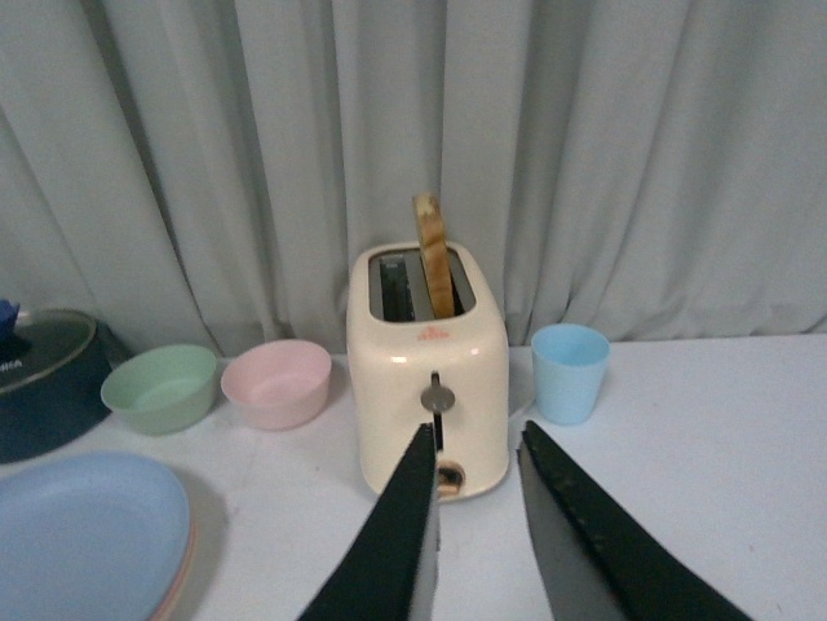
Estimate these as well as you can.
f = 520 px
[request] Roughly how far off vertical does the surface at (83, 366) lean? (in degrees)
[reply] About 3 degrees
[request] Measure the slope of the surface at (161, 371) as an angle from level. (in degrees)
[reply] About 61 degrees
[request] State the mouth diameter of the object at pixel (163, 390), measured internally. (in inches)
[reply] About 4.2in
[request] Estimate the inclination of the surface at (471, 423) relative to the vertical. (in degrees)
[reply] About 4 degrees
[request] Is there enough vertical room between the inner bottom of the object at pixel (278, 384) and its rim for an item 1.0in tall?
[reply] Yes
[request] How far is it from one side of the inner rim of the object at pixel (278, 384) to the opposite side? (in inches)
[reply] About 4.2in
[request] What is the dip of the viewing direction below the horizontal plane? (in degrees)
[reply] About 30 degrees
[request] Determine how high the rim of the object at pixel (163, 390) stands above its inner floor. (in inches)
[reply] About 1.7in
